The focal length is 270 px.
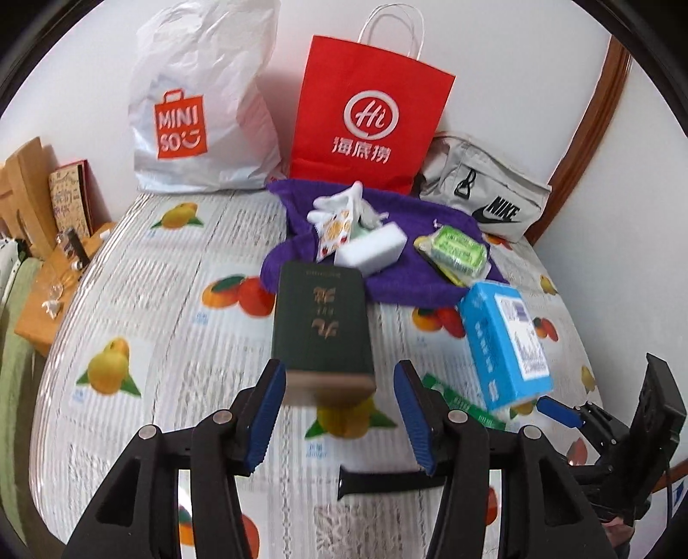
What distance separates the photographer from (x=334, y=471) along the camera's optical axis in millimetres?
193

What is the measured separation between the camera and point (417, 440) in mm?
78

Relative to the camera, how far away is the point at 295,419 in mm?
215

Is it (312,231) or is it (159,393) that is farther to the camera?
(312,231)

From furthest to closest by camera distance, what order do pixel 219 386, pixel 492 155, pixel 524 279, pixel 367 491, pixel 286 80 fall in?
1. pixel 524 279
2. pixel 492 155
3. pixel 286 80
4. pixel 219 386
5. pixel 367 491

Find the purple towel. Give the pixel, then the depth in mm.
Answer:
[400,284], 295 mm

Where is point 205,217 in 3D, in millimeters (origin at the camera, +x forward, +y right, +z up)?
(338, -195, 118)

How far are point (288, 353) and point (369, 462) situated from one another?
4.93 inches

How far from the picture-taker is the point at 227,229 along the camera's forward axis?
1.097ft

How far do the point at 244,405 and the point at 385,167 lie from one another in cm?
44.0

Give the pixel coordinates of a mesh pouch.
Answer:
(458, 252)

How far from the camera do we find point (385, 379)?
261 mm

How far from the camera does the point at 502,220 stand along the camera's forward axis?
0.48m

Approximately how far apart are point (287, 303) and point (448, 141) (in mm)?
429

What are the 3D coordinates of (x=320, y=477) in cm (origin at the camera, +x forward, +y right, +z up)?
(18.7, -1.6, -15.1)

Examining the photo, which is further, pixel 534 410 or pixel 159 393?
pixel 534 410

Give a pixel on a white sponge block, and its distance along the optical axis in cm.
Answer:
[372,252], 28.0 cm

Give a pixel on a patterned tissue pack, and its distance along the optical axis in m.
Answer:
[333,230], 0.320 m

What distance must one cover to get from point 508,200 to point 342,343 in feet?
1.60

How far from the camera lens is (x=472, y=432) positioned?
66 millimetres

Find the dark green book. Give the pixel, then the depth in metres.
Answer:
(323, 320), 0.210 metres

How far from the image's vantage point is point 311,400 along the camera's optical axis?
8.09 inches
